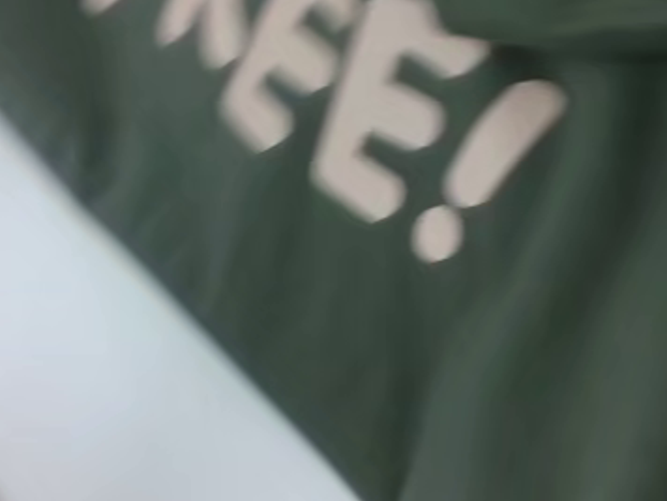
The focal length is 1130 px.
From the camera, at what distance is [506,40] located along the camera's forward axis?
0.927 feet

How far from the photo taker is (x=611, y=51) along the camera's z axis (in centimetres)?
26.6

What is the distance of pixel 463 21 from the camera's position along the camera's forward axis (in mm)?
292

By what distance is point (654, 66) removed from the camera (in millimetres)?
261

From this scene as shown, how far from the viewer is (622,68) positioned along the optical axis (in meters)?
0.27
